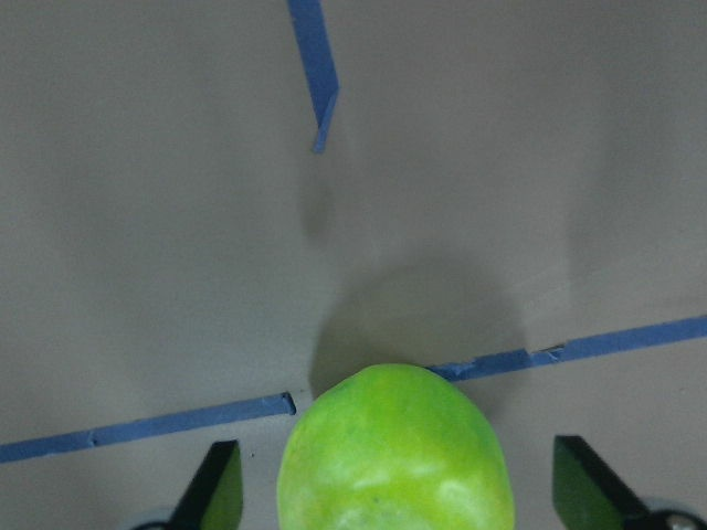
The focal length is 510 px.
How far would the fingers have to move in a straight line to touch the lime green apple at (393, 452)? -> About 0.7 centimetres
